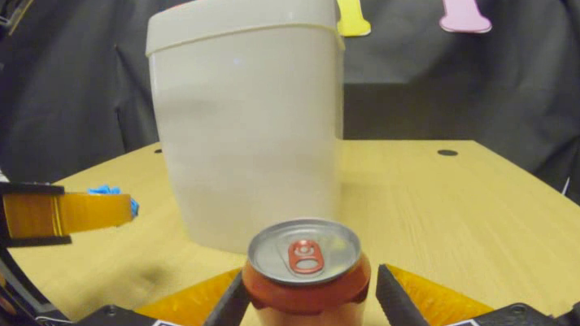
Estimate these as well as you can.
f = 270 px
### Between the upright can near 307,291 and pixel 460,274, which is further from where the shot was taken?
pixel 460,274

### Which of these two is further from the camera: pixel 382,120, pixel 141,227?
pixel 382,120

### Pixel 234,302: more than 20 centimetres from the lens or not? (yes/no)
no

### What distance separates pixel 210,229 from the camera? Answer in cm. Number only.
27.3

### ok so pixel 234,256 and pixel 407,262, which one is further away from the camera in this shot
pixel 234,256

### I'd like to know the distance between the upright can near 307,291 and pixel 234,256. Answer in cm. Number only.
18.5

